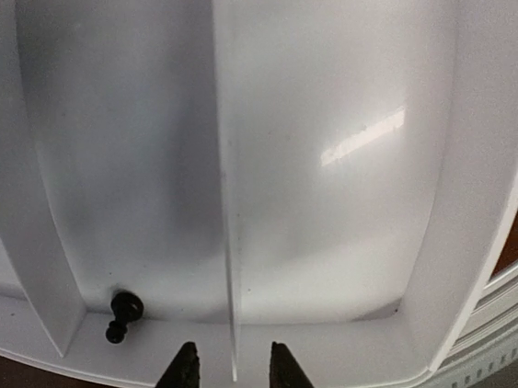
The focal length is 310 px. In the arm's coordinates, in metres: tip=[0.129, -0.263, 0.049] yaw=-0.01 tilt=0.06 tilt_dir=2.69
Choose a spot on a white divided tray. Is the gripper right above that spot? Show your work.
White divided tray: at (270, 151)
Spot straight below the gripper: (239, 290)
Error right in the picture ≈ 0.008 m
Error up in the picture ≈ 0.059 m
Picture right, in the arm's axes = (cos(yaw), sin(yaw)) = (cos(-0.01), sin(-0.01)) = (1.000, -0.010)
Picture up, in the arm's axes = (-sin(yaw), cos(yaw)) = (0.010, 1.000)
Move = error right × picture right + error up × picture up = 0.008 × (1.000, -0.010) + 0.059 × (0.010, 1.000) = (0.009, 0.059) m
Goal = tip + move = (0.129, -0.263) + (0.009, 0.059) = (0.138, -0.204) m
Distance to move = √(0.009² + 0.059²) = 0.060 m
Lined up (within 0.02 m)? 0.060 ≥ 0.02, so no
